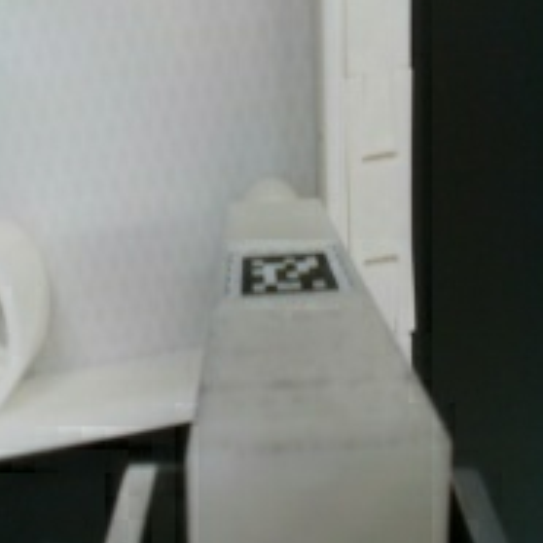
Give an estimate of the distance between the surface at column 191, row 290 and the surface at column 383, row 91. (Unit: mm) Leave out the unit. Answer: 84
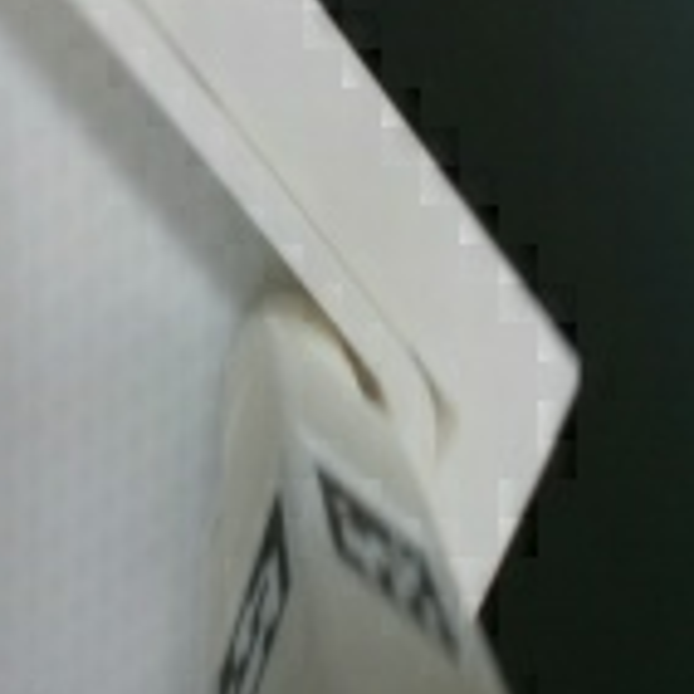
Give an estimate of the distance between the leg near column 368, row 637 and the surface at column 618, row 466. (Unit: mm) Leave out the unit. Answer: 144
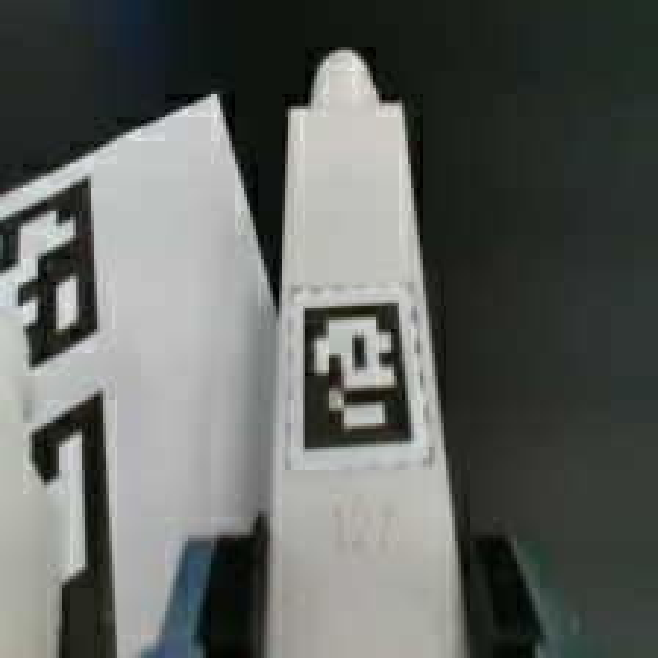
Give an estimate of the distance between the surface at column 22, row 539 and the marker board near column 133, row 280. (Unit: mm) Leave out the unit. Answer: 62
